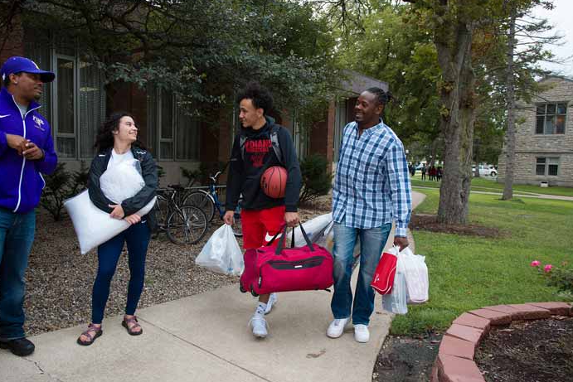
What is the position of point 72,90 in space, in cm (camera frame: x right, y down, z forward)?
(-498, -233, 1099)

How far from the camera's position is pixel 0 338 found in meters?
3.20

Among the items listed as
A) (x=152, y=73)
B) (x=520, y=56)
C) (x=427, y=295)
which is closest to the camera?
(x=427, y=295)

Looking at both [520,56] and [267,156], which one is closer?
[267,156]

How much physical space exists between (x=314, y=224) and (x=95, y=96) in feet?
30.1

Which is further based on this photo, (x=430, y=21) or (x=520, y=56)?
(x=520, y=56)

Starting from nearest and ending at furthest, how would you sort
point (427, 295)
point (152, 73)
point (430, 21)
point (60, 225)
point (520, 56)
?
point (427, 295), point (152, 73), point (60, 225), point (430, 21), point (520, 56)

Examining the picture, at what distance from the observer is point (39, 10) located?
785 cm

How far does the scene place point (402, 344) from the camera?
159 inches

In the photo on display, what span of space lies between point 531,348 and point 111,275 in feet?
9.99

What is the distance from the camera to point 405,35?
29.3 meters

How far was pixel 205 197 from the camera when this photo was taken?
8.73 meters

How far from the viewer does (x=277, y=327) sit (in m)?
4.08

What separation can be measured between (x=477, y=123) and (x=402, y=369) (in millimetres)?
28130

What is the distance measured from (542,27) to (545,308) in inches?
742

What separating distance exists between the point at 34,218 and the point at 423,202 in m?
15.4

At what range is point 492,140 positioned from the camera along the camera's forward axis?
4767cm

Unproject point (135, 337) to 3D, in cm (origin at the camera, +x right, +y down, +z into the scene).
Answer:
(-116, 113, 363)

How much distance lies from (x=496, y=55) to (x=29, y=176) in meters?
18.0

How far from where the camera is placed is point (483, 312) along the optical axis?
3.85 metres

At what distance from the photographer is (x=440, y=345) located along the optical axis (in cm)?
317

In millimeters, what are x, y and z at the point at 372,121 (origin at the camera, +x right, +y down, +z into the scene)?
(650, -527, 3700)
